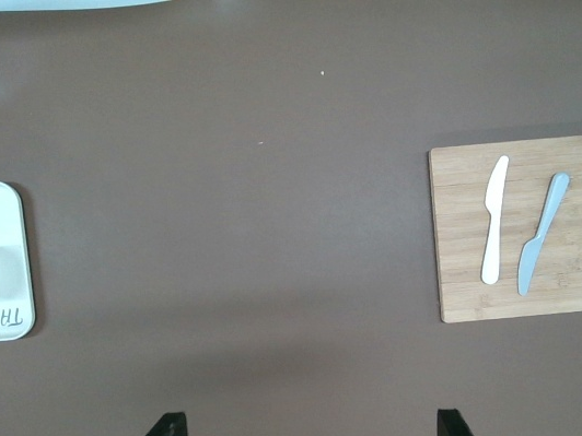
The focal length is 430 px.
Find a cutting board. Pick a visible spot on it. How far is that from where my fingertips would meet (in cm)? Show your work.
Where the fingertips would meet: pixel (312, 417), depth ≈ 16.4 cm
Cutting board: pixel (580, 275), depth ≈ 57.1 cm
Forward = object depth - fingertip depth = 57.1 - 16.4 = 40.7 cm
Right of the fingertips ≈ 33.6 cm
Down from the fingertips ≈ -4.4 cm
Total distance = √(forward² + right² + down²) = √(40.7² + 33.6² + (-4.4)²) = 53.0 cm
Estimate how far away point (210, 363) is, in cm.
58.9
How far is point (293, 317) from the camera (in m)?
0.586
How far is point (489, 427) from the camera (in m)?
0.591
